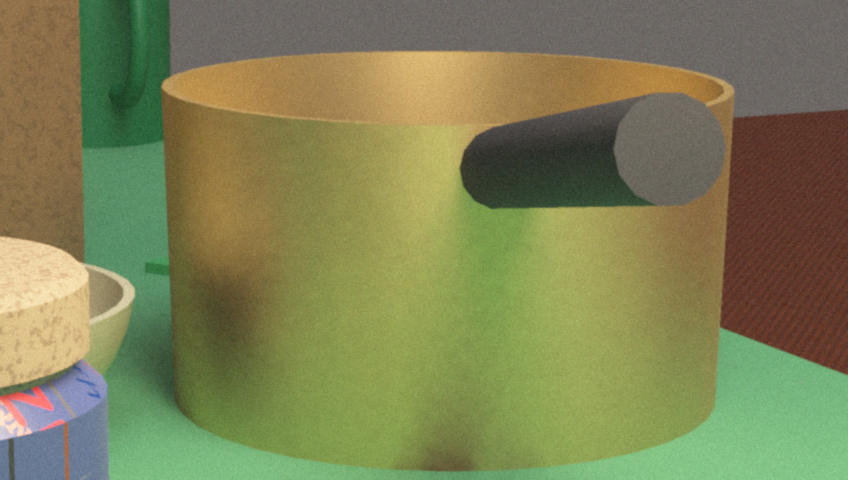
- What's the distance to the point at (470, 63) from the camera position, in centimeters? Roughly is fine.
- 75 cm.
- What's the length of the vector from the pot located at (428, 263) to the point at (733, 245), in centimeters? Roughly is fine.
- 410 cm.
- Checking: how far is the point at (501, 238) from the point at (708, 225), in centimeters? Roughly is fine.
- 8 cm.
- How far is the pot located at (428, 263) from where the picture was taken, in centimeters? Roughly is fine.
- 60 cm.
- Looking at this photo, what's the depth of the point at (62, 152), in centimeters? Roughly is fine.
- 83 cm.
